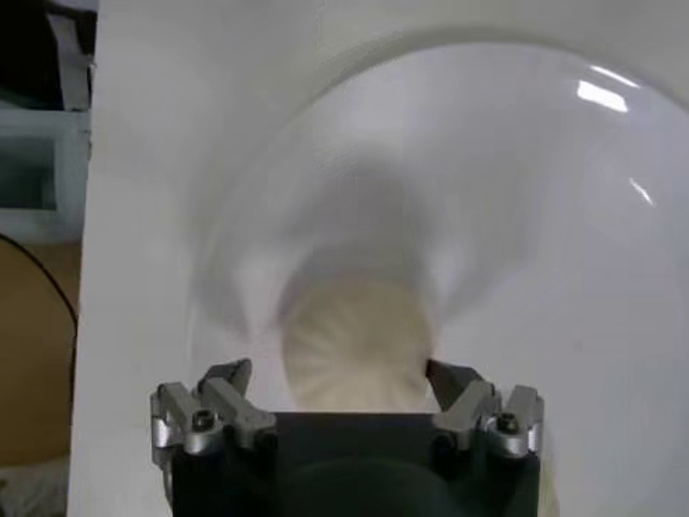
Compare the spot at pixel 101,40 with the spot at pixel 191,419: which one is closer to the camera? The spot at pixel 191,419
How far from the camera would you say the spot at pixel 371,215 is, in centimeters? 25.5 centimeters
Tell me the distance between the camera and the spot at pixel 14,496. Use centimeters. 92.2 centimeters
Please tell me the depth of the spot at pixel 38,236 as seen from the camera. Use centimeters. 78.9 centimeters
